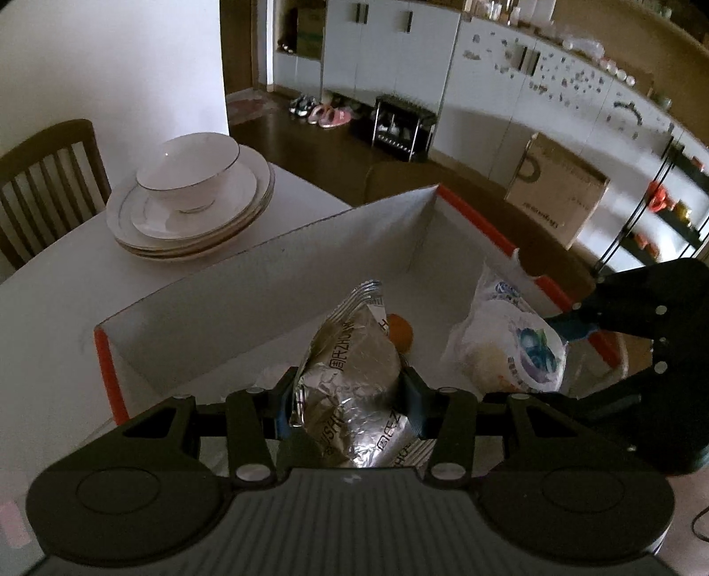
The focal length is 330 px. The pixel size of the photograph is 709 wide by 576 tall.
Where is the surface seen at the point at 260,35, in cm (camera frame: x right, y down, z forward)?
(-78.1, -213.6, 215.6)

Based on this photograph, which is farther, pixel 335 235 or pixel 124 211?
pixel 124 211

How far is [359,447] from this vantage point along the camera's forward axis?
119 mm

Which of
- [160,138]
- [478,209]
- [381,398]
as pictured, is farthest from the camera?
[160,138]

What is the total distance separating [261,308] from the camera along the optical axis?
25.6cm

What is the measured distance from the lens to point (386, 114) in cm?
186.7

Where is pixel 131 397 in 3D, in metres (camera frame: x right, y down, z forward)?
(-0.131, 0.062, 0.157)

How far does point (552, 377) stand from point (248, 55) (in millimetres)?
3156

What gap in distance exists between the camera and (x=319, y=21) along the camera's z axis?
182.7cm

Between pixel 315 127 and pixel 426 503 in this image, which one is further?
pixel 315 127

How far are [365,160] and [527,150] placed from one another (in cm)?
95.4

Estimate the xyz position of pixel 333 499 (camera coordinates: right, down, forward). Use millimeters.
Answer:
(-4, 38, 52)

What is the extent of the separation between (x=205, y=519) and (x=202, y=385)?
9.25 inches

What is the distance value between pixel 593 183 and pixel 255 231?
1524 mm

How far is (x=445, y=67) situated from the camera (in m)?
1.521

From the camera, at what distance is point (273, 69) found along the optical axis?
239.4cm

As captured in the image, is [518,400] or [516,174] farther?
[516,174]

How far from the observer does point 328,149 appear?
1.977 m

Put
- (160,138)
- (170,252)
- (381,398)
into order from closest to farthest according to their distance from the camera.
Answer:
(381,398) < (170,252) < (160,138)

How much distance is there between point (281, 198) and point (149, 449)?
0.391 metres

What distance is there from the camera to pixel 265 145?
1.946 metres

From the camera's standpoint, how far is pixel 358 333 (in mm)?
136

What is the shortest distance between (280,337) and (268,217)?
171 millimetres
